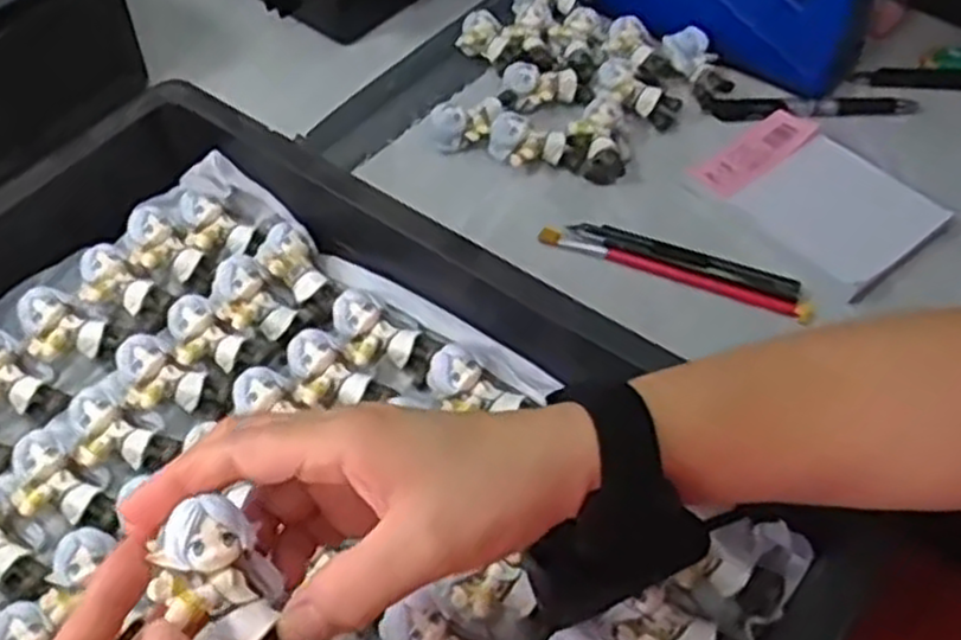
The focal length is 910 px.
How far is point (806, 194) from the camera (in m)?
0.565
